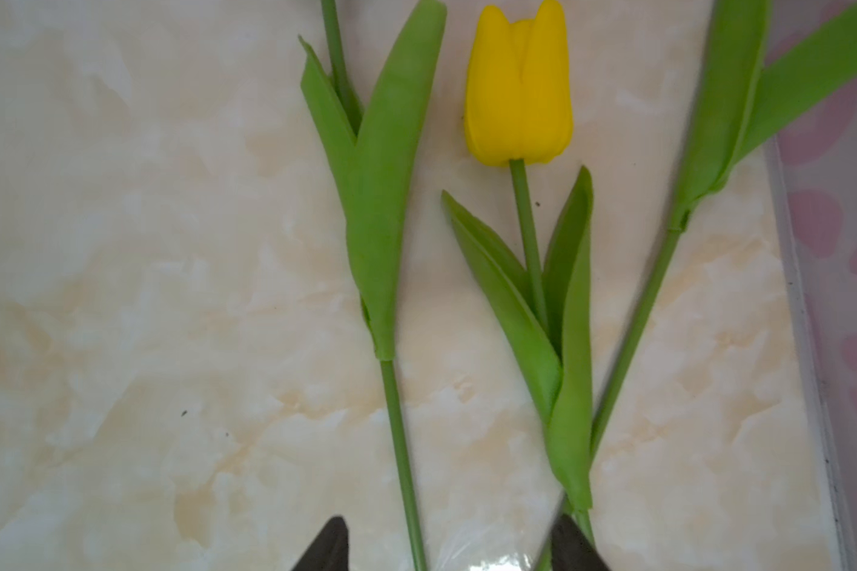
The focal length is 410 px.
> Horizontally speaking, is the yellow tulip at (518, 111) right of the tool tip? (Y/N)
Y
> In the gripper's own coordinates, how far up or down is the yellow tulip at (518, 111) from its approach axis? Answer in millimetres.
Up 82 millimetres
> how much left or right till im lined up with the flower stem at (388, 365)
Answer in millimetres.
Left 20 millimetres
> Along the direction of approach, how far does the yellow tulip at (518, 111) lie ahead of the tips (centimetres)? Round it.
7 centimetres
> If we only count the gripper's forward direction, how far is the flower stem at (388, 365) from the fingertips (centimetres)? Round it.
6 centimetres
